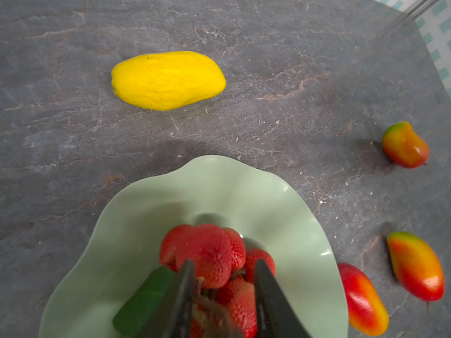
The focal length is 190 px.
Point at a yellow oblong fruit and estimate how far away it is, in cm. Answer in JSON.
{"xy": [163, 81], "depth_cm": 19.2}
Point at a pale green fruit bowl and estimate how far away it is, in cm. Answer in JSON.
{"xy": [216, 190], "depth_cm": 18.1}
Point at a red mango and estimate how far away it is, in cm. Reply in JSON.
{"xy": [415, 261], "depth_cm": 25.4}
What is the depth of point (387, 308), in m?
0.27
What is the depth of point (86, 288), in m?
0.12
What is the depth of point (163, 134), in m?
0.23
